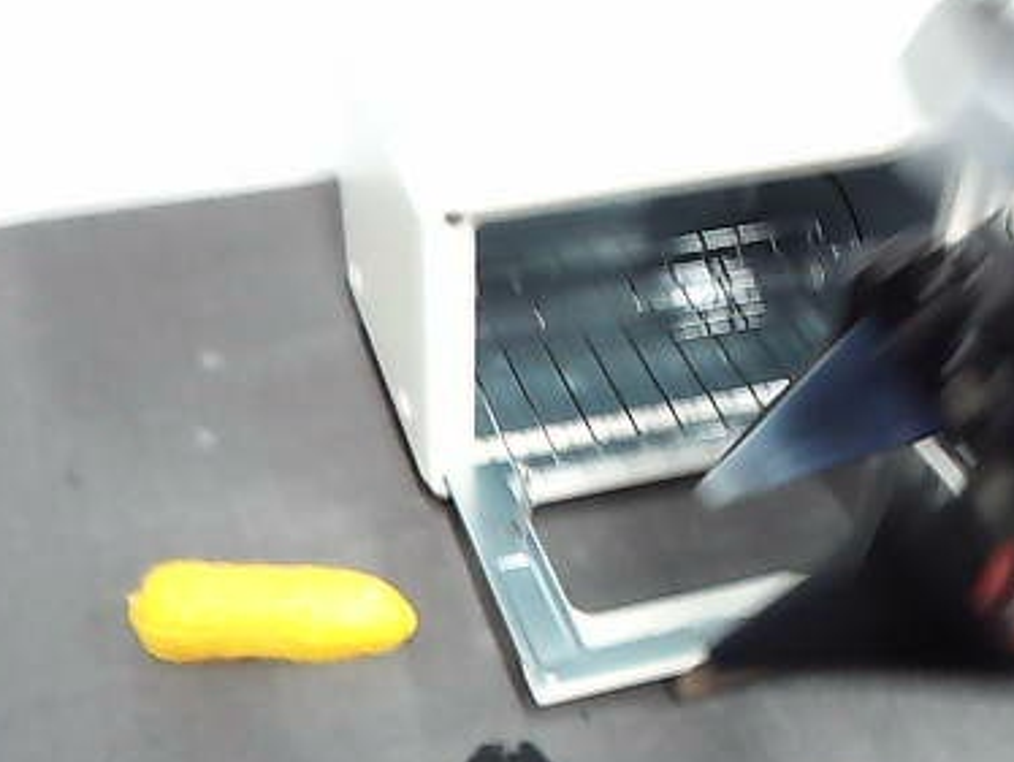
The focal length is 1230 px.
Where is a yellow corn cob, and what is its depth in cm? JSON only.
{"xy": [193, 608], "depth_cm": 58.1}
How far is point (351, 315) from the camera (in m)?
0.805
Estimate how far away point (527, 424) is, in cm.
67.4
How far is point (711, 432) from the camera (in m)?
0.687
